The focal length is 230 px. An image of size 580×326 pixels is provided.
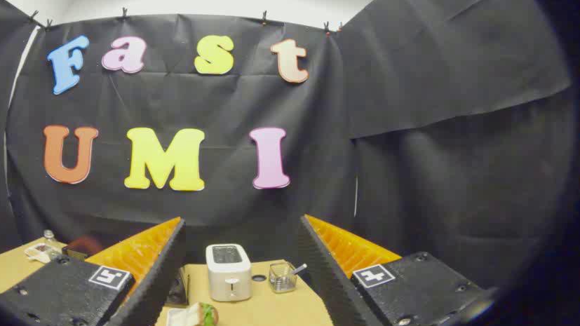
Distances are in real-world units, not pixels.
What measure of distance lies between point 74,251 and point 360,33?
62.24 inches

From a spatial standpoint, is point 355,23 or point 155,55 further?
point 355,23

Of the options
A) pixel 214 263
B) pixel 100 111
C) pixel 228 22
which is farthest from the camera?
pixel 228 22

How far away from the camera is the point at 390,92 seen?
879mm

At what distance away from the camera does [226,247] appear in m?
0.705

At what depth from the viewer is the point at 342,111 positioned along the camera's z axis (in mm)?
1119

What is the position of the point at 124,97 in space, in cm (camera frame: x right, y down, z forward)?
(-73.9, -32.7, 77.6)

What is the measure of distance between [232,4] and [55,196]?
1.827 meters

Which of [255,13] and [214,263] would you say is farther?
[255,13]

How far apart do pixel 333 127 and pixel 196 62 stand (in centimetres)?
76.3

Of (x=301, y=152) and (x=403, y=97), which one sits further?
(x=301, y=152)

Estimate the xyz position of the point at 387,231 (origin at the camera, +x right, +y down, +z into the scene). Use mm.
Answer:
(440, 342, 881)

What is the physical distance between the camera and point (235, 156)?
3.113ft

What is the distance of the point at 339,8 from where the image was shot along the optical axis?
1.655 meters

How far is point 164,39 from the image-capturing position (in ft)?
2.774

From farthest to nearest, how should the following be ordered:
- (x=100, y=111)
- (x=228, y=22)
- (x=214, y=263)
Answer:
(x=228, y=22) > (x=100, y=111) > (x=214, y=263)

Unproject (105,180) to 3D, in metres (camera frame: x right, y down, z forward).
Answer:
(-0.775, 0.121, 0.731)

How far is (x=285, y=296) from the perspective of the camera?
23.80 inches

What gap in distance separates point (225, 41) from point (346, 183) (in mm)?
1019

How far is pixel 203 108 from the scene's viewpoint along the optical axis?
0.917 meters

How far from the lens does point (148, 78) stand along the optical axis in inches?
32.11

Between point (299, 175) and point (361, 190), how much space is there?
31.7 centimetres

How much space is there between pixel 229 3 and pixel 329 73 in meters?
1.002
